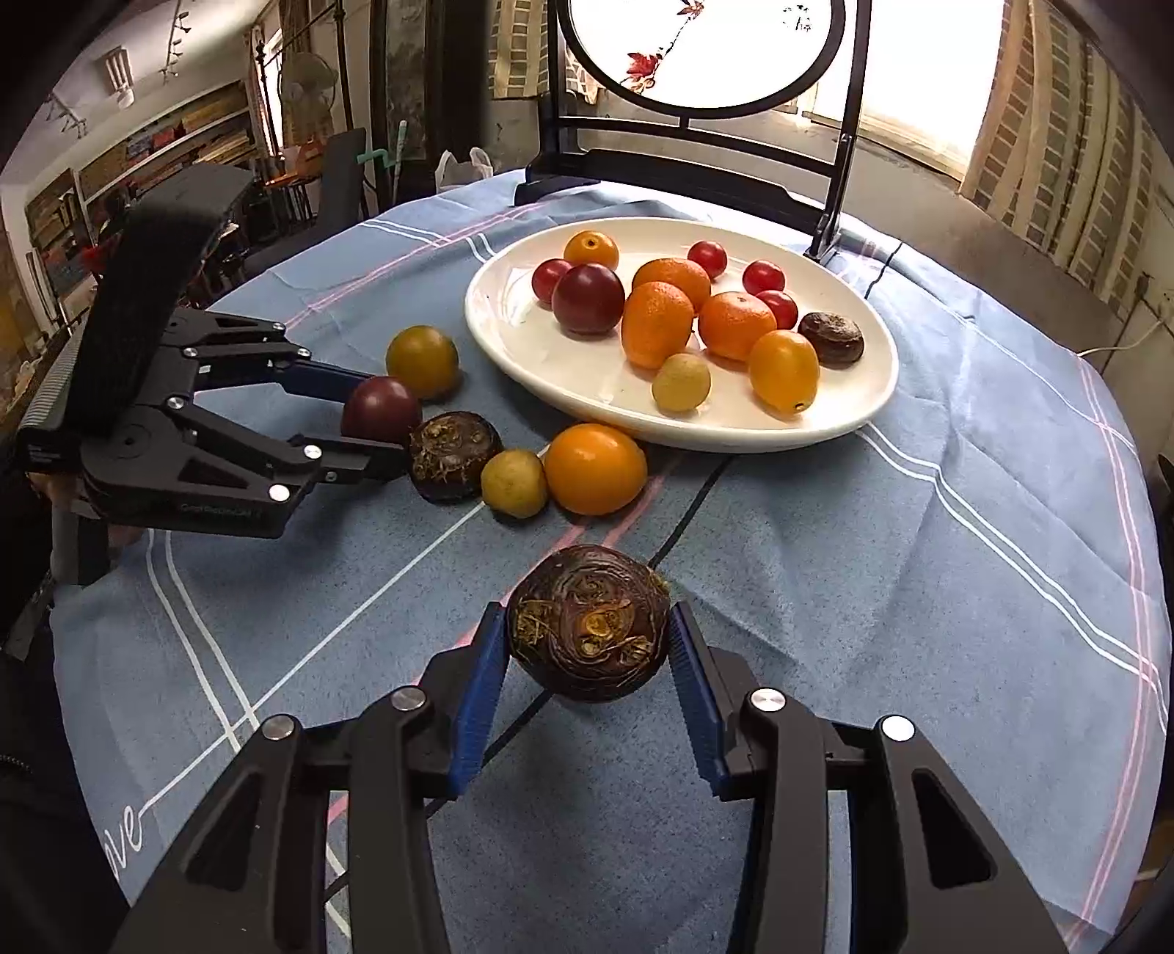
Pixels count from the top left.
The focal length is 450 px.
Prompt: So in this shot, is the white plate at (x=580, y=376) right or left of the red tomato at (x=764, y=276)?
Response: Left

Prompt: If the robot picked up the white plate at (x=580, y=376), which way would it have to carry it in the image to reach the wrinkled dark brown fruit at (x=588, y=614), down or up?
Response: Down

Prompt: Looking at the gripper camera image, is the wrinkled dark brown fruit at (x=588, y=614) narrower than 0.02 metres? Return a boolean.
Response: False

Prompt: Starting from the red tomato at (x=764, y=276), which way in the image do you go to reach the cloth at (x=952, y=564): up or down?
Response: Down

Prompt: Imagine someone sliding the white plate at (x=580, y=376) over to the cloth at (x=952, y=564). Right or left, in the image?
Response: Right

